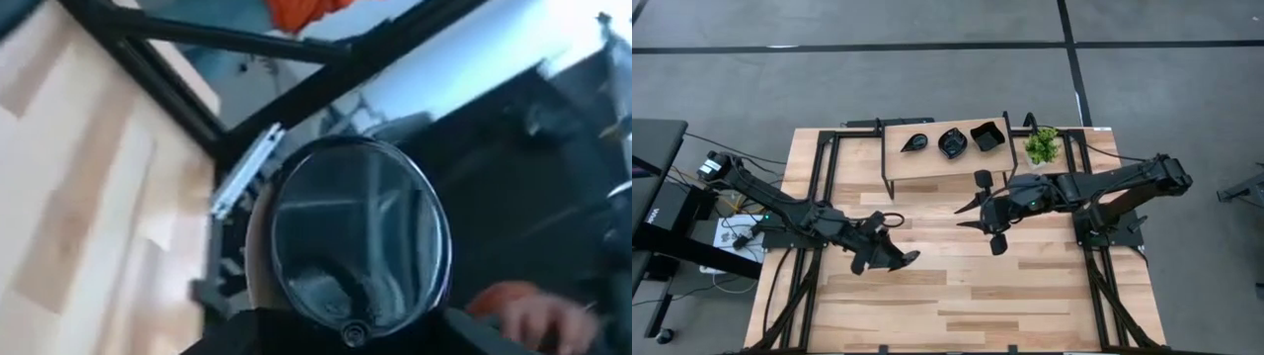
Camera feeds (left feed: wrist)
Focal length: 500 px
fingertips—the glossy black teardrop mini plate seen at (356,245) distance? Straight-line range from the fingertips to the glossy black teardrop mini plate seen at (356,245): 0.020 m.
